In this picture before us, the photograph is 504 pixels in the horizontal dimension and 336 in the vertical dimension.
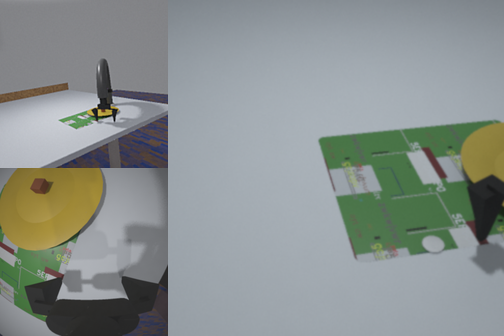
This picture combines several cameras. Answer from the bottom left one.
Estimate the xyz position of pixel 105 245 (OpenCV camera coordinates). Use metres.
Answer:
(0.036, -0.011, 0.162)

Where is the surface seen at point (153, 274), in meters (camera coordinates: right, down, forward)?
(0.146, 0.048, 0.164)

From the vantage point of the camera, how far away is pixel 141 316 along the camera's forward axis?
1175mm

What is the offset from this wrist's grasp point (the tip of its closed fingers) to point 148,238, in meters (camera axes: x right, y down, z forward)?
(0.110, -0.077, -0.009)

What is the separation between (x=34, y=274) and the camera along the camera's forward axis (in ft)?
0.584

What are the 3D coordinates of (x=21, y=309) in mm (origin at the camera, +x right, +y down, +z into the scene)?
(-175, 157, 197)

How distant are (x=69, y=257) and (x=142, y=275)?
0.147 metres

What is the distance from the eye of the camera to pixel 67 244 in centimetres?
16.5

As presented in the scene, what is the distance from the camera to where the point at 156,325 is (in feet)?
3.971

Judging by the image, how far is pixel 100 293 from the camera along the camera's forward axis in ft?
0.575

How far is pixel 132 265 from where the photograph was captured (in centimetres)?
16.4

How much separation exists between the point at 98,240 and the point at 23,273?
0.559 ft

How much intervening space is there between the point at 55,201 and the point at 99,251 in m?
0.119

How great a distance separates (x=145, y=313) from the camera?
3.817 feet

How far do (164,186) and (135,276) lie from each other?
0.226 meters

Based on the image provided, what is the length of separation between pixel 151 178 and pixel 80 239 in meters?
0.214

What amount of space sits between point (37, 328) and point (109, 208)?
364 mm

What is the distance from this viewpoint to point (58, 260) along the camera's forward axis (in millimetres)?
170

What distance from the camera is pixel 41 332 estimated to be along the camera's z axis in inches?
8.19
